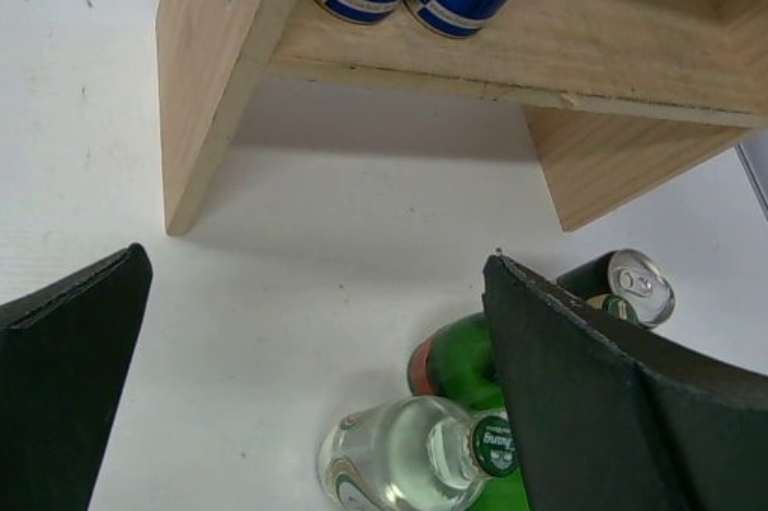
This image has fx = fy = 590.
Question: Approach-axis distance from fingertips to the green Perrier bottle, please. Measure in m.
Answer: About 0.083 meters

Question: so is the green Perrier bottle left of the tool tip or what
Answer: No

